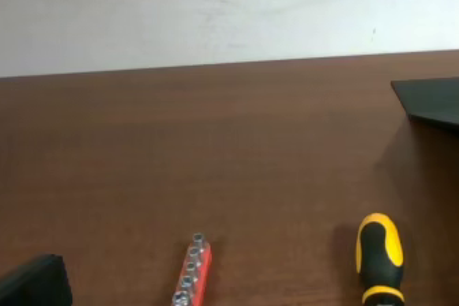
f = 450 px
**If my eyes are on the socket strip at (187, 301) and I'm where the camera is, should I glance left or right to spot the screwdriver at (379, 242)?**
right

**Which is safer from a crop that removes the bottom part of the photo, the socket strip at (187, 301) or the screwdriver at (379, 242)?**
the screwdriver

**Suppose the picture is shown in a mirror. Does the screwdriver at (379, 242) then appear on the left?**
yes

